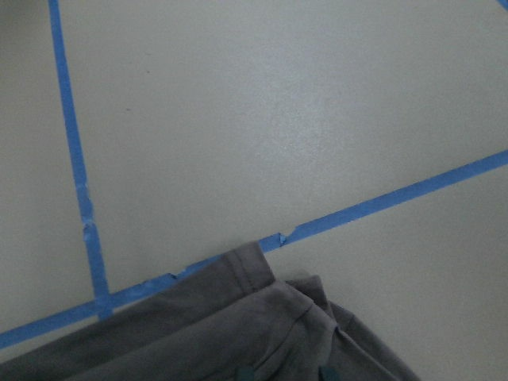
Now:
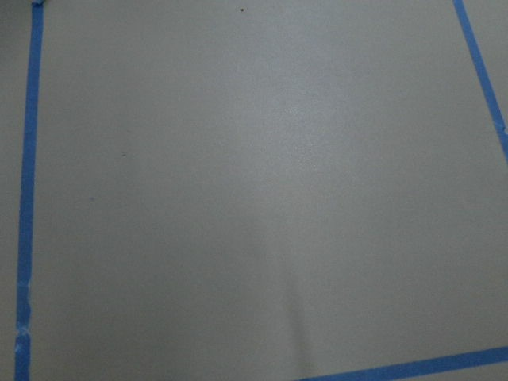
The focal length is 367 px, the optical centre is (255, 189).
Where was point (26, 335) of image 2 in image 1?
[92, 225]
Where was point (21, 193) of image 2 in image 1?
[64, 119]
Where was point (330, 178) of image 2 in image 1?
[337, 46]
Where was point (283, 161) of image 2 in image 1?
[291, 43]
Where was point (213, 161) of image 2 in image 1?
[228, 58]
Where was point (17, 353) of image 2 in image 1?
[86, 241]
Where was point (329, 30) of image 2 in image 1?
out of view
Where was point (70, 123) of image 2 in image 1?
[96, 60]
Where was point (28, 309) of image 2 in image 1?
[90, 204]
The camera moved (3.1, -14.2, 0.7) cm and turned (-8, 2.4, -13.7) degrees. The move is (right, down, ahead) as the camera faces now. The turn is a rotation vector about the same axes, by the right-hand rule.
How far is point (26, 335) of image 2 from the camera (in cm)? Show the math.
Match in image 1: (92, 225)
Lens distortion: small
Corrected for the turn = (92, 225) rotated by (8, -2.4, 13.7) degrees = (75, 132)
Parallax in y = 132 - 335 = -203 px
Pixels from centre = 132 - 189 = -57 px
Depth = (focal length * move down - pixels from centre * move ahead) / parallax = (367 * (-14.2) - (-57) * 0.7) / (-203) = (-5211.4 - (-39.9)) / (-203) = -5171.5 / (-203) = 25.5 cm
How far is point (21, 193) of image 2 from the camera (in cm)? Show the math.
Match in image 1: (64, 119)
Lens distortion: small
Corrected for the turn = (64, 119) rotated by (8, -2.4, 13.7) degrees = (65, 13)
Parallax in y = 13 - 193 = -180 px
Pixels from centre = 13 - 189 = -176 px
Depth = (focal length * move down - pixels from centre * move ahead) / parallax = (367 * (-14.2) - (-176) * 0.7) / (-180) = (-5211.4 - (-123.2)) / (-180) = -5088.2 / (-180) = 28.3 cm
